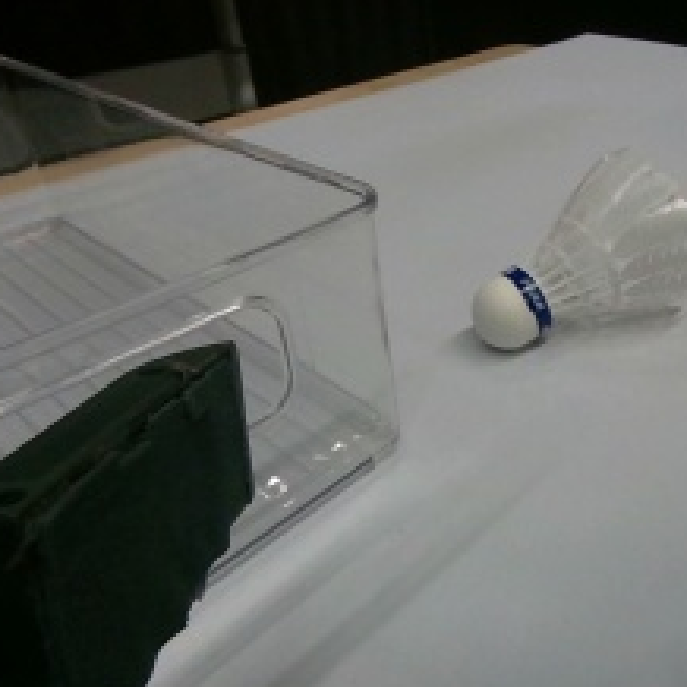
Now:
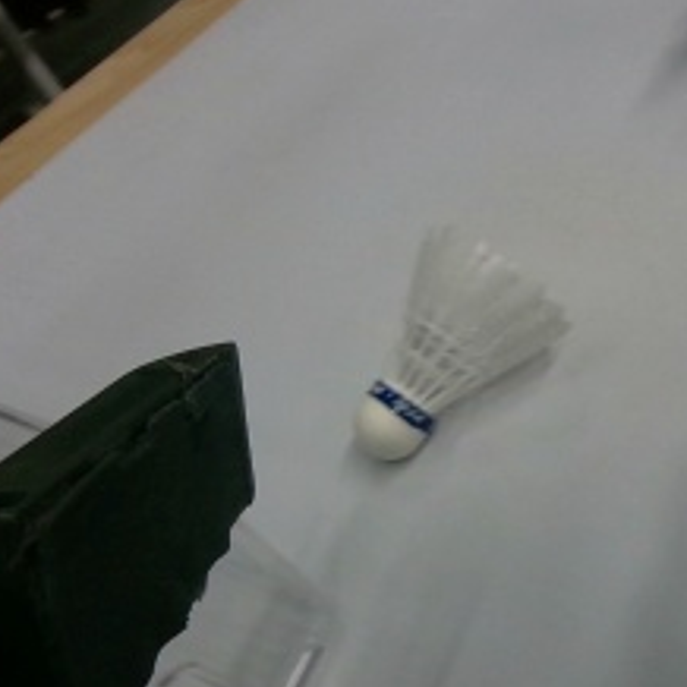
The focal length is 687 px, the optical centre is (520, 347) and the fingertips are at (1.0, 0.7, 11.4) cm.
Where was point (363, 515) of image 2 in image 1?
[454, 383]
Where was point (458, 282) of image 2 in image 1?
[617, 189]
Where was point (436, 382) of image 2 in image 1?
[567, 278]
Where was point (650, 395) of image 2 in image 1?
out of view
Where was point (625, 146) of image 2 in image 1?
out of view
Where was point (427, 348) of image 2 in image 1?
[569, 243]
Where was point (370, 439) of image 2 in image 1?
[487, 312]
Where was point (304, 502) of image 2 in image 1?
[397, 361]
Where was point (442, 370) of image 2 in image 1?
[577, 266]
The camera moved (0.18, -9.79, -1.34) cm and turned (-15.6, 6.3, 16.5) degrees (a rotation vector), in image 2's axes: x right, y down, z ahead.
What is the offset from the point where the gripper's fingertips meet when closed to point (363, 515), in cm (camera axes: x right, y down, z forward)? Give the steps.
In image 1: (454, 383)
Lens distortion: small
Without the rotation = (454, 383) rotated by (15.6, -6.3, -16.5) degrees = (361, 224)
Disparity in y = 224 − 515 = -291 px
Pixels from centre = 224 − 347 = -123 px
Depth = (focal length × move down − pixels from centre × move ahead) / disparity = (687 × (-9.79) − (-123) × (-1.34)) / (-291) = (-6725.73 − 164.82) / (-291) = -6890.55 / (-291) = 23.7 cm
Right of the camera = (x − centre x) × depth / focal length = (363 − 520) × 23.7 / 687 = -5.4 cm
Down from the camera = (y − centre y) × depth / focal length = (515 − 347) × 23.7 / 687 = 5.8 cm
Offset = (right, down, depth) − fingertips = (-5.4, 5.8, 23.7) − (1.0, 0.7, 11.4) = (-6.4, 5.1, 12.3) cm
Would the fingertips close on that exact spot? no
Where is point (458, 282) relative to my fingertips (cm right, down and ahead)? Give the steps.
In image 1: (617, 189)
Lens distortion: small
Without the rotation = (617, 189) rotated by (15.6, -6.3, -16.5) degrees = (465, -36)
Disparity in y = -36 − 282 = -318 px
Pixels from centre = -36 − 347 = -383 px
Depth = (focal length × move down − pixels from centre × move ahead) / disparity = (687 × (-9.79) − (-383) × (-1.34)) / (-318) = (-6725.73 − 513.22) / (-318) = -7238.95 / (-318) = 22.8 cm
Right of the camera = (x − centre x) × depth / focal length = (458 − 520) × 22.8 / 687 = -2.1 cm
Down from the camera = (y − centre y) × depth / focal length = (282 − 347) × 22.8 / 687 = -2.2 cm
Offset = (right, down, depth) − fingertips = (-2.1, -2.2, 22.8) − (1.0, 0.7, 11.4) = (-3.1, -2.9, 11.4) cm
Would the fingertips close on that exact spot? no
